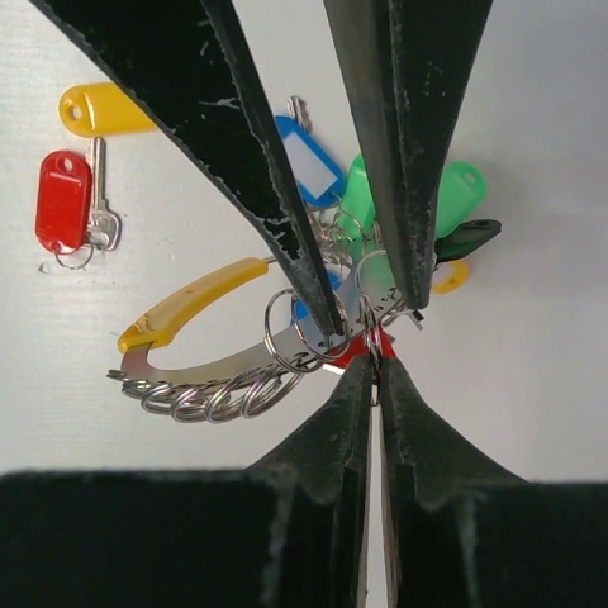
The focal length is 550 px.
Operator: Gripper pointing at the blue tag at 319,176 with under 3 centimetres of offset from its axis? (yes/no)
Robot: no
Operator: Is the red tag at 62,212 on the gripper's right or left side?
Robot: left
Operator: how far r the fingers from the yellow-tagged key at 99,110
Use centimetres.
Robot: 18.5 centimetres
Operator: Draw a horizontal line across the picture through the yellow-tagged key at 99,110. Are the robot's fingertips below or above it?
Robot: below
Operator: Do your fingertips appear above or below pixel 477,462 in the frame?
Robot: above
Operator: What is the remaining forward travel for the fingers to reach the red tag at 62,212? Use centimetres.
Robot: 11.3 centimetres
